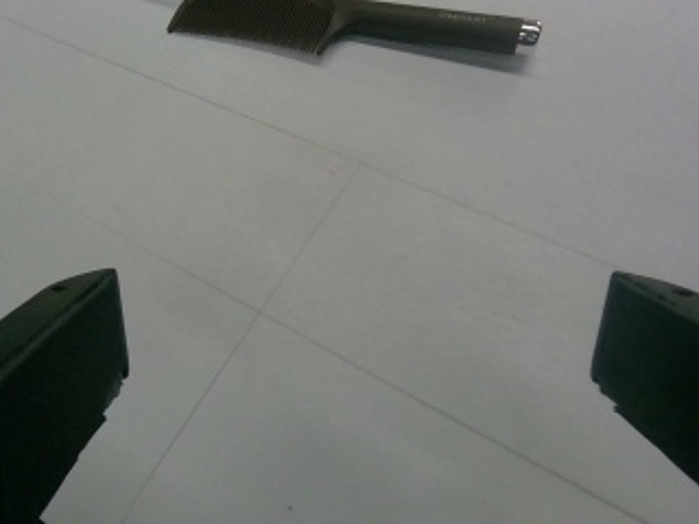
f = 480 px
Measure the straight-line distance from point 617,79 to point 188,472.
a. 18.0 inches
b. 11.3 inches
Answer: b. 11.3 inches
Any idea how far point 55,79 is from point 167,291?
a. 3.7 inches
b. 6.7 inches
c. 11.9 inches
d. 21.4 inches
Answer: b. 6.7 inches
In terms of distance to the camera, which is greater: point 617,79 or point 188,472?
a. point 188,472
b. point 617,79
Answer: b. point 617,79
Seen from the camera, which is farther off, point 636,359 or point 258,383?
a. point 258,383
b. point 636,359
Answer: a. point 258,383
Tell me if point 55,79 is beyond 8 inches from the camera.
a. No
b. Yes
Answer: b. Yes
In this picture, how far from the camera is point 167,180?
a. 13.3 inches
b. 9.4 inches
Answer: b. 9.4 inches
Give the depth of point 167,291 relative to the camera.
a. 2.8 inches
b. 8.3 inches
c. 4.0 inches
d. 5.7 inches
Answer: b. 8.3 inches
